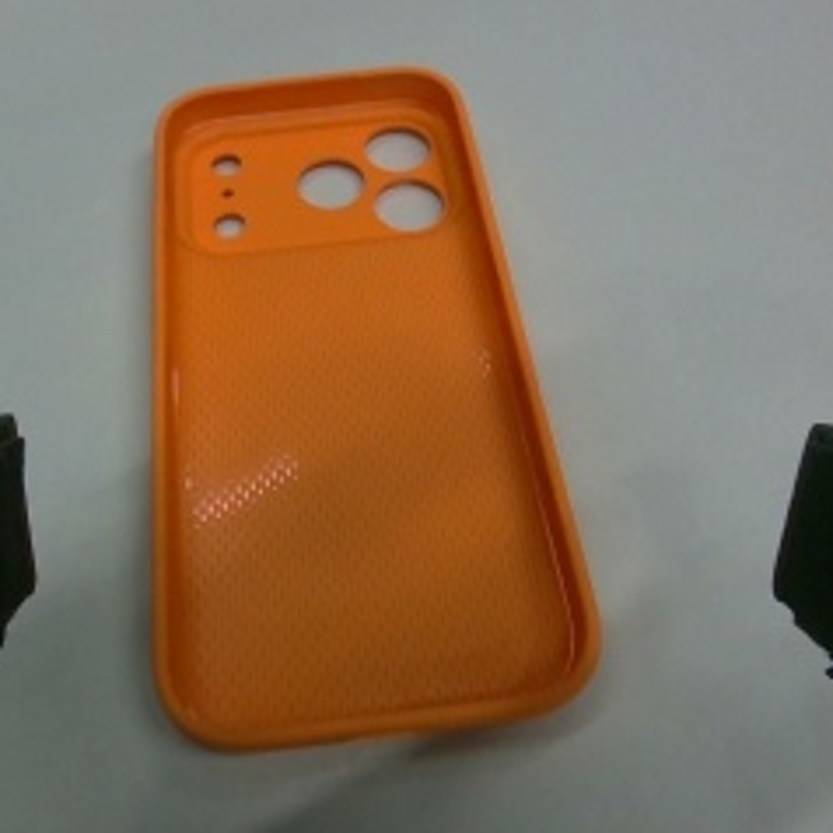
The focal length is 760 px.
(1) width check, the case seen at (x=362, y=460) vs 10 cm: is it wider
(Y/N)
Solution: N.
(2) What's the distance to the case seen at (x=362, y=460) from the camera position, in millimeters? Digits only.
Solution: 150
